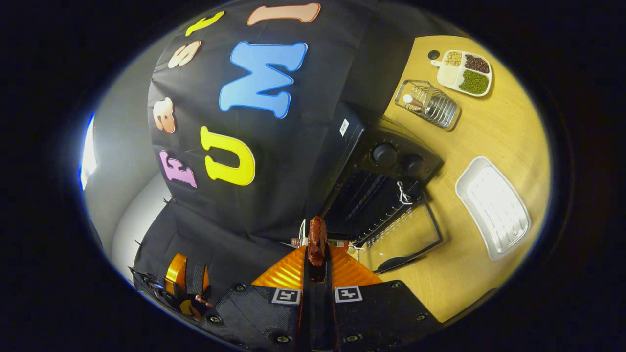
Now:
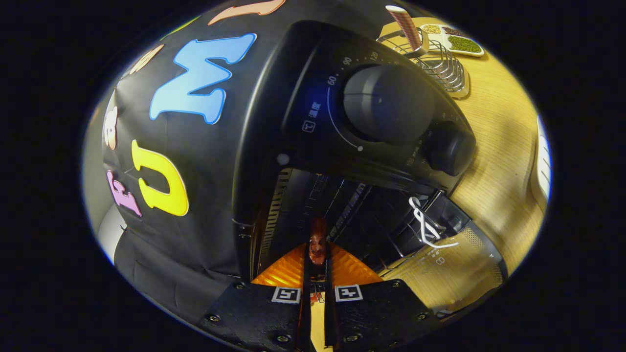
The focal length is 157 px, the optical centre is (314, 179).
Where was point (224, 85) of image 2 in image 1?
[288, 89]
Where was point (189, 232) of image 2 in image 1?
[246, 200]
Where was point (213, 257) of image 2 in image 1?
[260, 222]
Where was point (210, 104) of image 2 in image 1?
[278, 103]
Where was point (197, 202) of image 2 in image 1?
[262, 174]
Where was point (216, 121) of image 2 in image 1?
[284, 116]
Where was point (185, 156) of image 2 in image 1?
[256, 141]
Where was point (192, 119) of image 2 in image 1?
[262, 114]
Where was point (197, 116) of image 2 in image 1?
[267, 112]
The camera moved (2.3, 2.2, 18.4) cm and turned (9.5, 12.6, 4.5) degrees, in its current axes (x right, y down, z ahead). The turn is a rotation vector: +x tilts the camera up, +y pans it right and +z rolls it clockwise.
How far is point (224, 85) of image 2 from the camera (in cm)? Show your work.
Match in image 1: (288, 89)
Lens distortion: too large to triangulate
Depth by eye ≈ 29.1 cm
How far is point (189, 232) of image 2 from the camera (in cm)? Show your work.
Match in image 1: (246, 200)
Lens distortion: too large to triangulate
Depth by eye ≈ 47.9 cm
